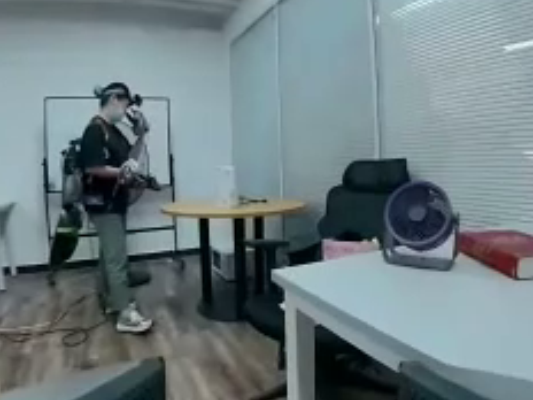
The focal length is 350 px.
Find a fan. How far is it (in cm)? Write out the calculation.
Pixel: (419, 221)
Opposite edges: (382, 225), (458, 225)
Size in pixels = 458 − 382 = 76 px
Actual size ≈ 16.8 cm
Distance = focal length × actual size ÷ size in pixels = 350 × 16.8 ÷ 76 = 77.4 cm
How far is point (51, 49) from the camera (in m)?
3.20
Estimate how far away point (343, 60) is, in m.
2.07
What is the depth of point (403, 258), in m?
0.78
